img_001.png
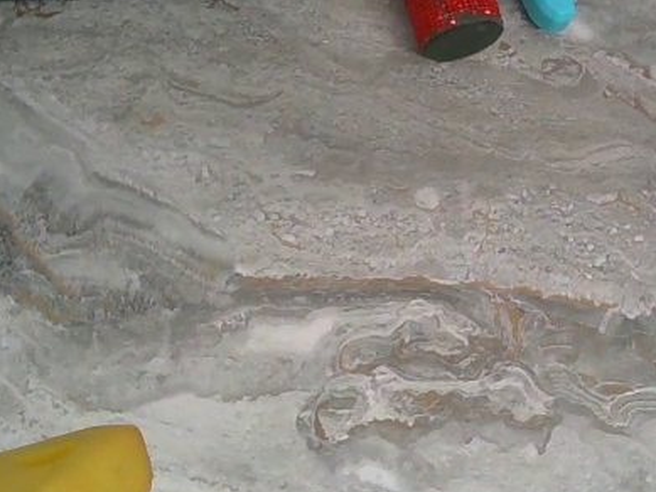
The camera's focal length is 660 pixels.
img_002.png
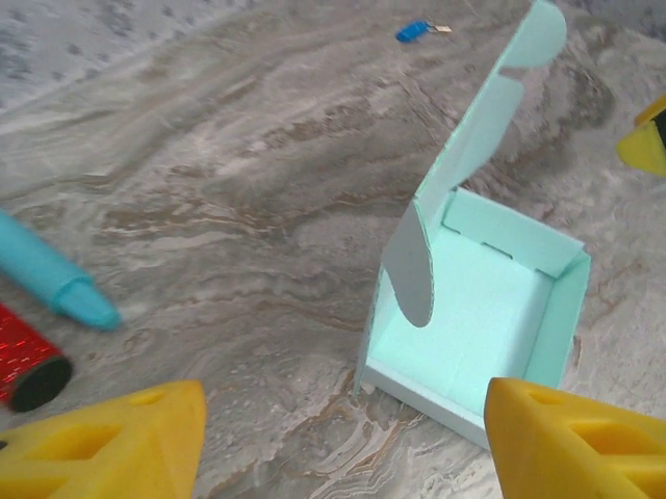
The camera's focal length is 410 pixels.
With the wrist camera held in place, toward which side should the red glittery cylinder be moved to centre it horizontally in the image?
right
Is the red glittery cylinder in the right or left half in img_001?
right
